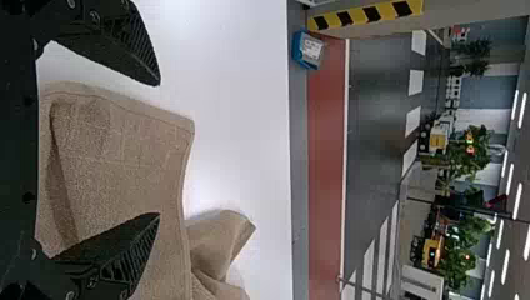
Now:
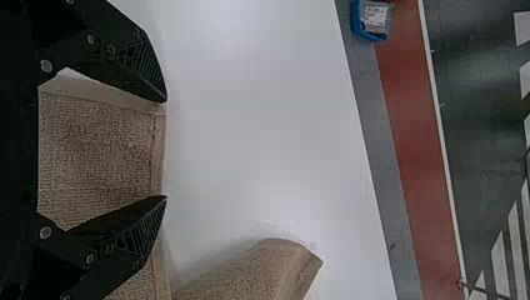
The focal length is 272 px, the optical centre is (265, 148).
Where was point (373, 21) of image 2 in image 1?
[309, 53]
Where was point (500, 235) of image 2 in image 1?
[372, 243]
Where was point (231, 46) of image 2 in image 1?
[228, 93]
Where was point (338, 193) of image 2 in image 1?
[269, 188]
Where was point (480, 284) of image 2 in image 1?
[352, 279]
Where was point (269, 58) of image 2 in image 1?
[246, 101]
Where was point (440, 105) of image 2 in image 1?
[348, 131]
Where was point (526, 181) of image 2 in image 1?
[397, 203]
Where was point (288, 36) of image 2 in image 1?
[258, 89]
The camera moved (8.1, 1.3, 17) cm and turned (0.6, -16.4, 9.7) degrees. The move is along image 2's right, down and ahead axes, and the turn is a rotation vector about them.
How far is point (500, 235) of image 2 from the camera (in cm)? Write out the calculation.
In image 1: (372, 243)
Lens distortion: small
Without the rotation = (372, 243) rotated by (-0.6, 16.4, -9.7) degrees = (496, 234)
Parallax in x = 496 - 500 = -4 px, too small to triangulate
Depth by eye ≈ 372.8 cm
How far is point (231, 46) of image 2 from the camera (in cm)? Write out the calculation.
In image 1: (228, 93)
Lens distortion: small
Without the rotation = (228, 93) rotated by (-0.6, 16.4, -9.7) degrees = (297, 96)
Parallax in x = 297 - 231 = 66 px
Pixels from centre = 297 - 265 = 32 px
Depth = (focal length · move right - pixels from centre · move ahead) / parallax = (272 · 8.1 - 32 · 17) / 66 = (2203.2 - 544) / 66 = 1659.2 / 66 = 25.1 cm
